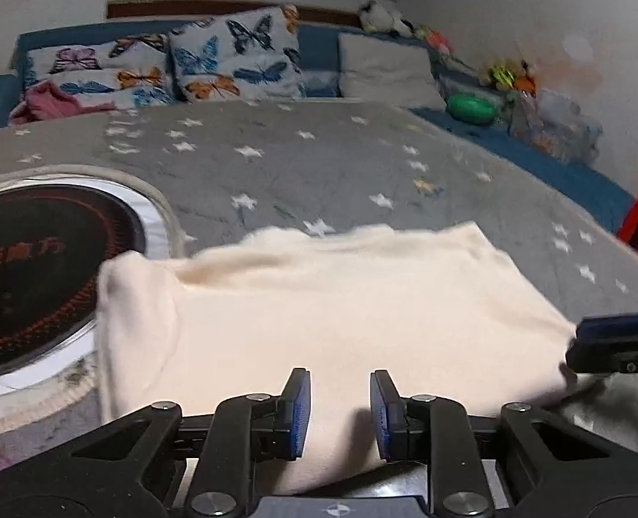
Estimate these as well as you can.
**What's the camera depth reading for the grey star-print counter located at <315, 168>? Report lengths in centimeters. Return JSON.**
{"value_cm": 43.5}

**What's the camera depth reading for pixel <237, 198>? Report lengths in centimeters. Return JSON.**
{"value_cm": 35.9}

**Pixel <383, 37> farther than pixel <514, 296> by? Report lengths in centimeters. Return JSON.**
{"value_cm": 193.1}

**Camera distance of pixel <250, 74>? Report lengths in centimeters. Return JSON.**
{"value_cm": 178.3}

**Compute the depth of pixel <65, 25> in camera coordinates. Report lengths in centimeters. Return JSON.**
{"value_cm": 146.6}

**What's the camera depth reading for pixel <556, 478>? Report lengths in centimeters. Return JSON.**
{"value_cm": 5.7}

